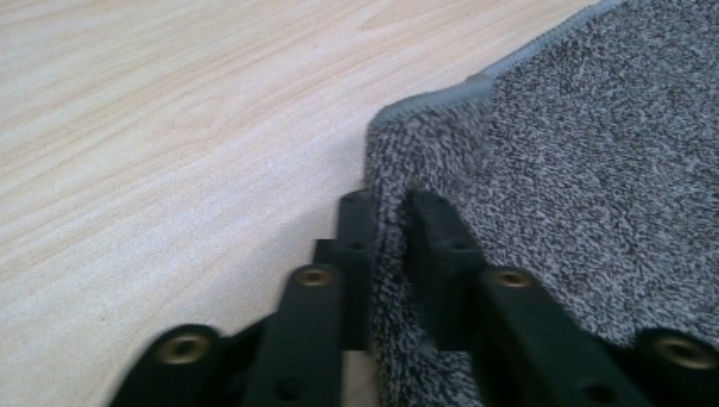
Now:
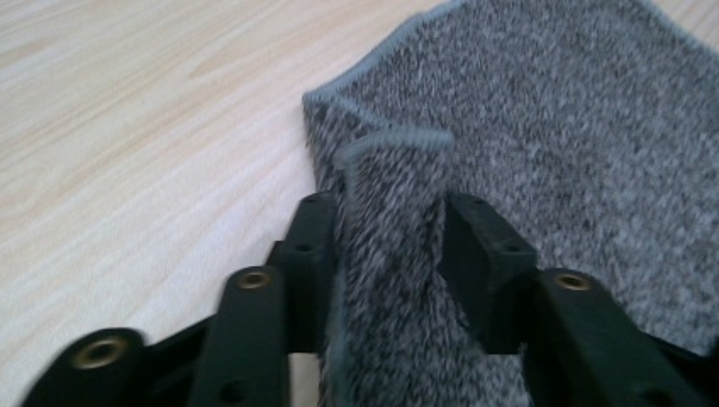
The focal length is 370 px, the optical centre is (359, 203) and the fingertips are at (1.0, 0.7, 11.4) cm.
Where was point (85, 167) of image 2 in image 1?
[263, 101]
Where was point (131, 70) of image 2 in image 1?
[303, 14]
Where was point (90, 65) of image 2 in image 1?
[264, 3]
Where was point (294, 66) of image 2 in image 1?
[461, 35]
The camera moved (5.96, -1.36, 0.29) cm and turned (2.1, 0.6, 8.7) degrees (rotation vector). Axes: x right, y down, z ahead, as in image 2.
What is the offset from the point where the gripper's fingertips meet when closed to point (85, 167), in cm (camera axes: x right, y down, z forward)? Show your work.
In image 1: (263, 101)
Lens distortion: small
Corrected for the turn = (263, 101) rotated by (-2.1, -0.6, -8.7) degrees = (246, 131)
Disparity in x = 246 − 85 = 161 px
Pixels from centre = 246 − 359 = -113 px
Depth = (focal length × move right − pixels from centre × move ahead) / disparity = (370 × 5.96 − (-113) × 0.29) / 161 = (2205.2 − (-32.77)) / 161 = 2237.97 / 161 = 13.9 cm
Right of the camera = (x − centre x) × depth / focal length = (85 − 359) × 13.9 / 370 = -10.3 cm
Down from the camera = (y − centre y) × depth / focal length = (167 − 203) × 13.9 / 370 = -1.4 cm
Offset = (right, down, depth) − fingertips = (-10.3, -1.4, 13.9) − (1.0, 0.7, 11.4) = (-11.3, -2.1, 2.5) cm
Between the fingers? no
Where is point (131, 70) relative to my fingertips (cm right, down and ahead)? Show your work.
In image 1: (303, 14)
Lens distortion: small
Corrected for the turn = (303, 14) rotated by (-2.1, -0.6, -8.7) degrees = (274, 41)
Disparity in x = 274 − 131 = 143 px
Pixels from centre = 274 − 359 = -85 px
Depth = (focal length × move right − pixels from centre × move ahead) / disparity = (370 × 5.96 − (-85) × 0.29) / 143 = (2205.2 − (-24.65)) / 143 = 2229.85 / 143 = 15.6 cm
Right of the camera ≈ -9.8 cm
Down from the camera ≈ -5.7 cm
Offset = (right, down, depth) − fingertips = (-9.8, -5.7, 15.6) − (1.0, 0.7, 11.4) = (-10.8, -6.4, 4.2) cm
Between the fingers? no
